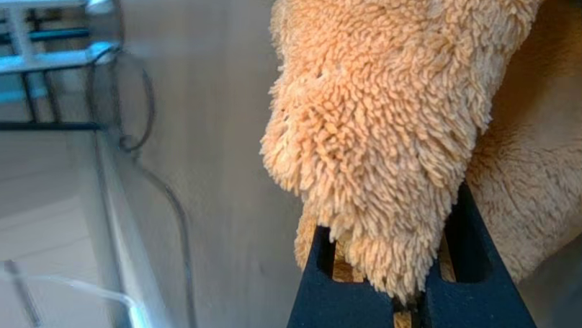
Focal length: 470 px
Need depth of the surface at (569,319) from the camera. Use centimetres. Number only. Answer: 16
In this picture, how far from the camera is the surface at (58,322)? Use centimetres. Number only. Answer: 243
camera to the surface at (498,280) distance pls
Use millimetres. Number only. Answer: 80
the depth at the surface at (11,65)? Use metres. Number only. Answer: 1.02
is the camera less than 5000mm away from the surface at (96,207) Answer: Yes
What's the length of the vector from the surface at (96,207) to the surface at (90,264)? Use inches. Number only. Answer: 13
